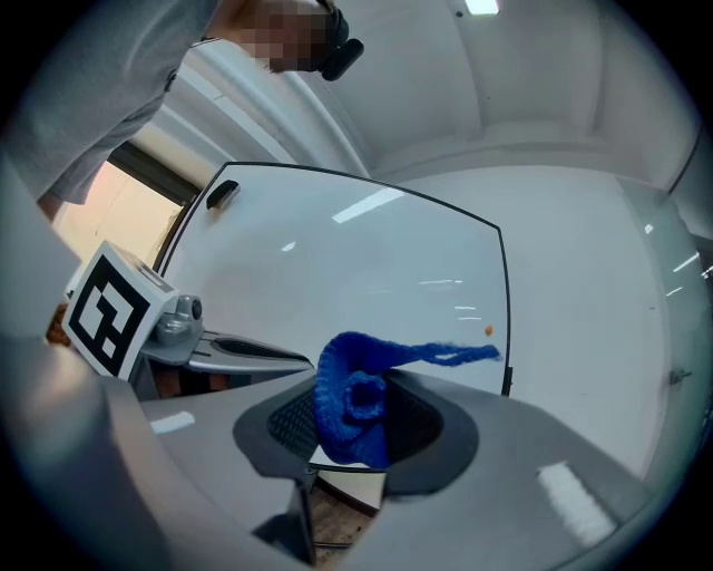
Question: How far does the camera sit from the surface at (431, 296)? Tell me briefly.
Answer: Looks like 18.7 inches.

Question: Let me know the depth of the surface at (309, 196). Tell me briefly.
Answer: It's 19.9 inches away.

Question: Between the surface at (312, 378) and the surface at (282, 213), which is nearer the lens? Tell me briefly.
Answer: The nearer one is the surface at (312, 378).

Question: Which sits closer to the camera, the surface at (484, 178) or the surface at (409, 197), in this frame? Tell me briefly.
Answer: The surface at (409, 197), it seems.

Question: Find the depth of the surface at (334, 267). Tell me briefly.
Answer: It's roughly 17.8 inches from the lens.

Question: What's the as-the-crow-flies distance from the surface at (431, 296) to the surface at (409, 197)? Tell me briefly.
Answer: Looks like 14.6 inches.

